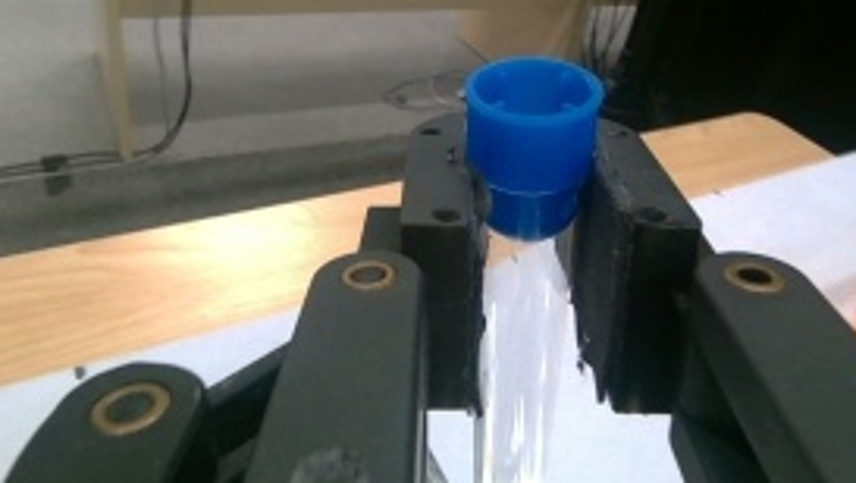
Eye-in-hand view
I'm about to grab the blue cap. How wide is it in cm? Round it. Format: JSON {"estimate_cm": 2}
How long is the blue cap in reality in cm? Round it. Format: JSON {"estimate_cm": 3}
